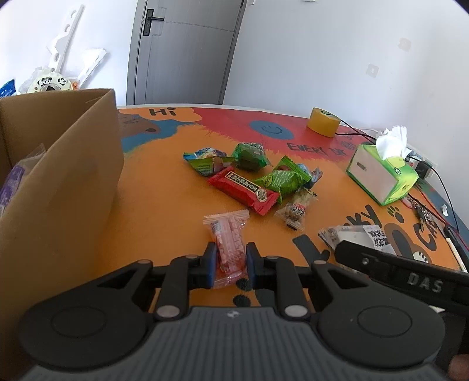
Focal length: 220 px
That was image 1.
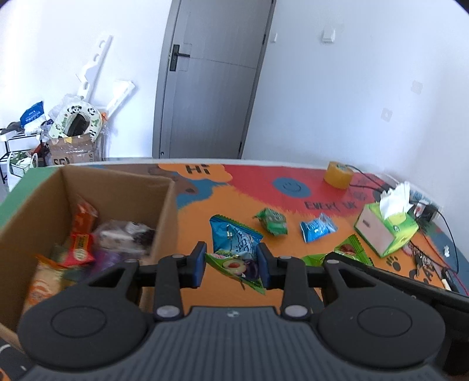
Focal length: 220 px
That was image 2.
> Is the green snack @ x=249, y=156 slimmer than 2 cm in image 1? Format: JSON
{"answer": false}
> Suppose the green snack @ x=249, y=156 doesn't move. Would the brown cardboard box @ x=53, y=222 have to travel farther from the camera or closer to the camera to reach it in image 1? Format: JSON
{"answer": "farther"}
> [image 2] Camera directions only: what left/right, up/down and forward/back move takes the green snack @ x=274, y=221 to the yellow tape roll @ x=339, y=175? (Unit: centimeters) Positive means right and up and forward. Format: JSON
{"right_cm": 22.4, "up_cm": 9.3, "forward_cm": 21.6}
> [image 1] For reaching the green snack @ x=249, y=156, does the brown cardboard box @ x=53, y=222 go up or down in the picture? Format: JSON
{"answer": "up"}
